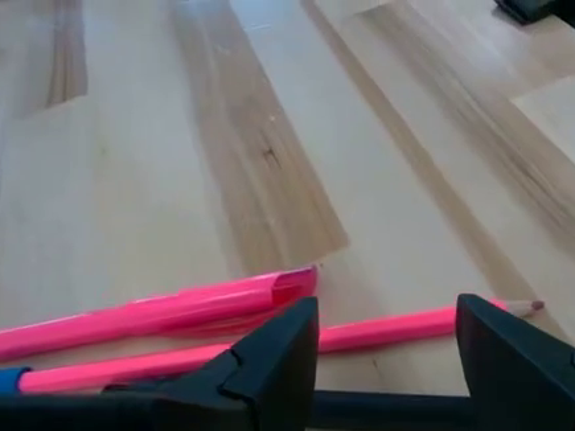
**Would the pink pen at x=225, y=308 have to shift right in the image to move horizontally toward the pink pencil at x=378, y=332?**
yes

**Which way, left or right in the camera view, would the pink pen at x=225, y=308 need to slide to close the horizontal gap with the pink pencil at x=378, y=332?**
right

